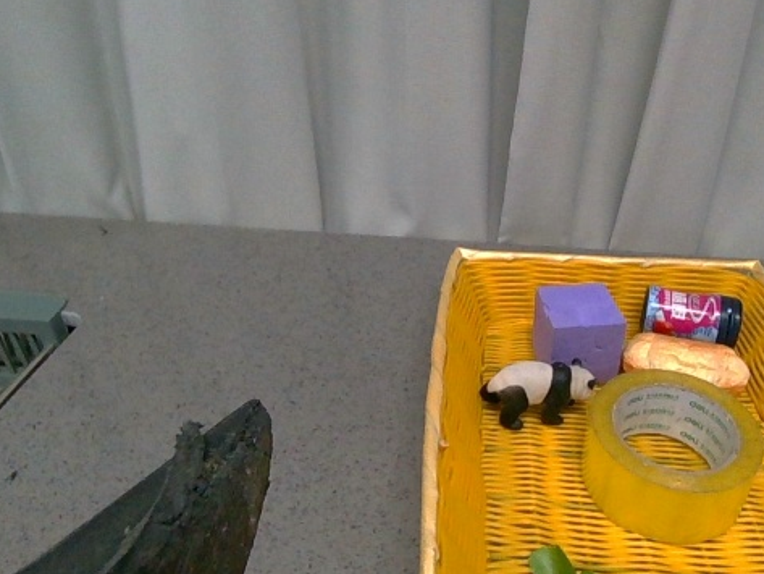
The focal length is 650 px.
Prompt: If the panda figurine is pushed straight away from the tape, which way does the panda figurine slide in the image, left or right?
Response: left

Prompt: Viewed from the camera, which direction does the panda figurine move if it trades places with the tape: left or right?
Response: right

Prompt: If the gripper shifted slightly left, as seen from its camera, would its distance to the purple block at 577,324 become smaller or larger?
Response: larger

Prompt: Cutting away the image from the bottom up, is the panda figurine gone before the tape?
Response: no

